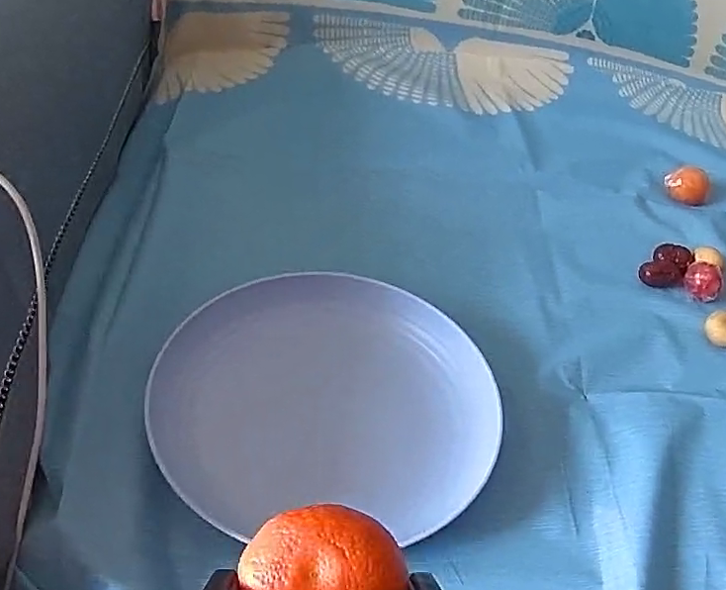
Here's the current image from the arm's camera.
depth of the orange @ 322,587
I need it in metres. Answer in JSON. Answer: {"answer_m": 0.131}
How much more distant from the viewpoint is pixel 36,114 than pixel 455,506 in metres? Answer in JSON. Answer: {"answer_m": 0.069}
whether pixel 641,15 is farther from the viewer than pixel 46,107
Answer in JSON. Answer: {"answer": true}
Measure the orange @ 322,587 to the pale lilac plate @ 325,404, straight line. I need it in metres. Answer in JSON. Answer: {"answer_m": 0.299}
